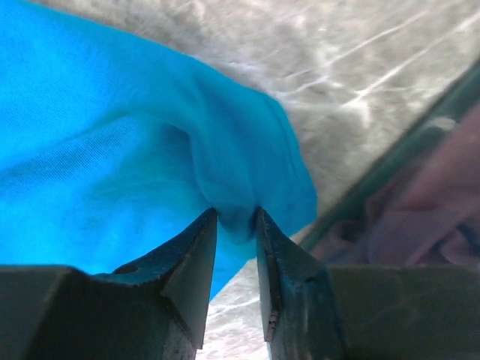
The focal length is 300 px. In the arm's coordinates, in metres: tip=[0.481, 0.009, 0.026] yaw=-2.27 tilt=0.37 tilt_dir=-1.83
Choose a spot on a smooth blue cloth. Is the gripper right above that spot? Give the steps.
Smooth blue cloth: pixel (127, 138)
Where the gripper would land: (235, 215)
Offset right in the picture ≈ -0.039 m
Offset up in the picture ≈ 0.051 m
Picture right, in the arm's axes = (cos(yaw), sin(yaw)) = (cos(-2.27), sin(-2.27)) = (-0.644, -0.765)
Picture up, in the arm's axes = (-sin(yaw), cos(yaw)) = (0.765, -0.644)
Move = offset right * picture right + offset up * picture up = -0.039 * (-0.644, -0.765) + 0.051 * (0.765, -0.644) = (0.064, -0.003) m
New position = tip + move = (0.481, 0.009) + (0.064, -0.003) = (0.545, 0.006) m
Length of the move = sqrt(0.064^2 + (-0.003)^2) = 0.064 m
Lined up (within 0.02 m)? 0.064 >= 0.02, so no
